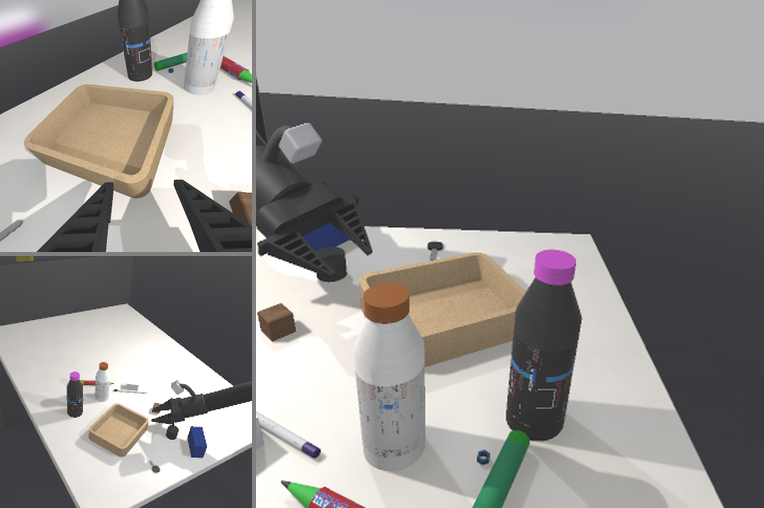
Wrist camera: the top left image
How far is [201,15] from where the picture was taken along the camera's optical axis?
0.184m

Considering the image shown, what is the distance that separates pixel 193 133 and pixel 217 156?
1.55 inches

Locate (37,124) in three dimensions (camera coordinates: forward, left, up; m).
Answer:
(0.273, 0.155, 0.002)

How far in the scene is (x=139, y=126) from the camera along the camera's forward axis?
0.733 ft

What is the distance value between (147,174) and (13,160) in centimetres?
20.1

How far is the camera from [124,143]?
0.207 meters

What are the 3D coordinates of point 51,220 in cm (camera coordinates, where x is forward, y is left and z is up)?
(16.0, 7.6, -9.7)

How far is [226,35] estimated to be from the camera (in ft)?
0.629

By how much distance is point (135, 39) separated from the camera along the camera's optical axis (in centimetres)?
25.5

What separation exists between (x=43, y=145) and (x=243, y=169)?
0.243m

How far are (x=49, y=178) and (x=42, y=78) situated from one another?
211.1 cm

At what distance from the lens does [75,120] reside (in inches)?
10.14

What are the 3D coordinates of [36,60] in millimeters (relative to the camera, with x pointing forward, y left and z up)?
(2449, 1402, 1018)

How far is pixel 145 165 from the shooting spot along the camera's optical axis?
141 millimetres

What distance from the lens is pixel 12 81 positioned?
206.2cm

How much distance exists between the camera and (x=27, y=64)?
2396mm

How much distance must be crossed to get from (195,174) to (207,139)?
0.173 ft
